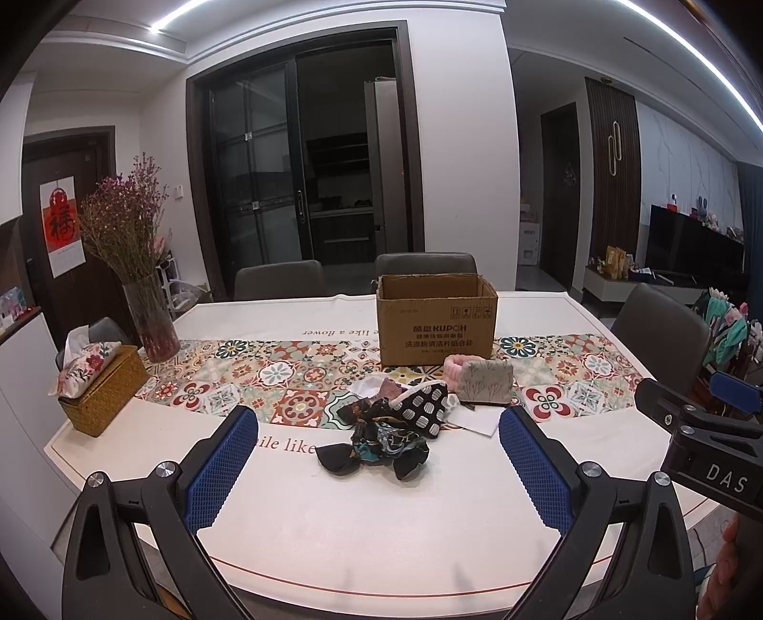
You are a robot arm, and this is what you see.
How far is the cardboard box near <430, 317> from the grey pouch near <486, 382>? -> Between the cardboard box near <430, 317> and the grey pouch near <486, 382>, the distance is 15.9cm.
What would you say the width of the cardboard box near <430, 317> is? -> The breadth of the cardboard box near <430, 317> is about 22.7cm.
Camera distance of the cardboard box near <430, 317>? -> Relative to the camera, the cardboard box near <430, 317> sits at a depth of 54.3cm.
